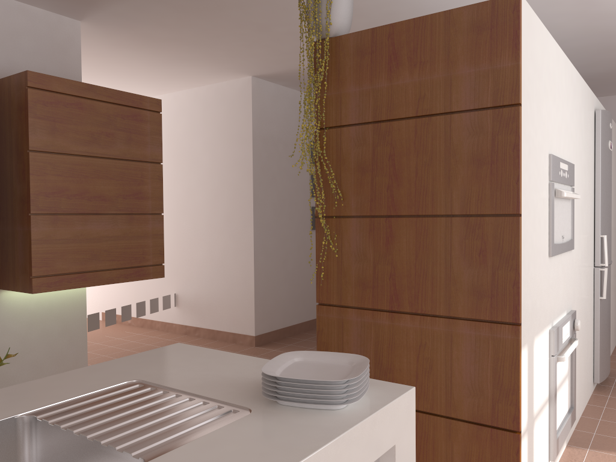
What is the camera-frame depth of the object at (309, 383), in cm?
120.0
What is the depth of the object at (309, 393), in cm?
120.0
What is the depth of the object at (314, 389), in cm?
120.0
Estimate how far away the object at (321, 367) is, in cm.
119.9
